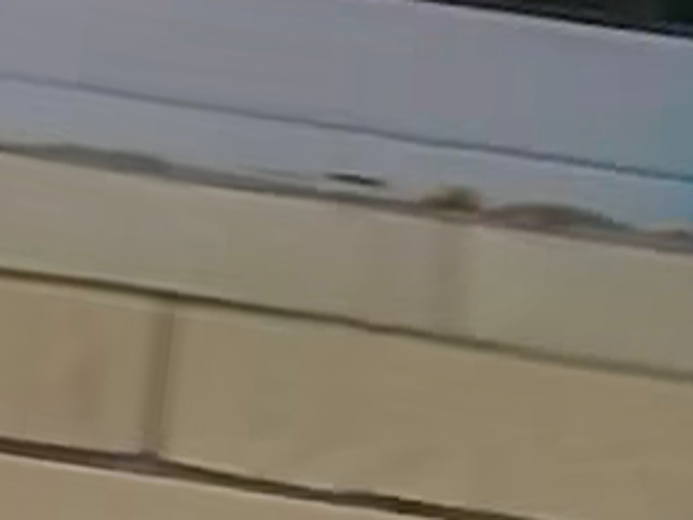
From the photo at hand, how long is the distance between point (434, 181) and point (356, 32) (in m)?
0.060

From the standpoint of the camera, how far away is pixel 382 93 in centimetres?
68.1

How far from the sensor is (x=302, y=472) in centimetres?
59.3

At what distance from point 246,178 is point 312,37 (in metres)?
0.054

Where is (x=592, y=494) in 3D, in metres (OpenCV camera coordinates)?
(0.072, 0.069, 0.575)

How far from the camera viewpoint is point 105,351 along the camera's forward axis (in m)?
0.567

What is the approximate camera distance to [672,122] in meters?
0.669

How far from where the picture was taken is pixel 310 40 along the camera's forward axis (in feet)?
2.205

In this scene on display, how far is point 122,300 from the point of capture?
568mm

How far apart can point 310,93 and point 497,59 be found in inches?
2.61

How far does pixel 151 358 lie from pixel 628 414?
140 millimetres

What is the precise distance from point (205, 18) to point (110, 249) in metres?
0.087

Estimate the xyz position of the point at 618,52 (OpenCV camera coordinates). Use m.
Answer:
(0.094, -0.072, 0.672)

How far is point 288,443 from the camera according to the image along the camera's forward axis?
58.7 cm

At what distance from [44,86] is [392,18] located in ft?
0.405

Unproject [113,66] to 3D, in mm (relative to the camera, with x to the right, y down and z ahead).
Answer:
(-80, -67, 664)

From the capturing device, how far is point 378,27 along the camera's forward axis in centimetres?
67.4

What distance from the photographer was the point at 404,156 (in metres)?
0.687
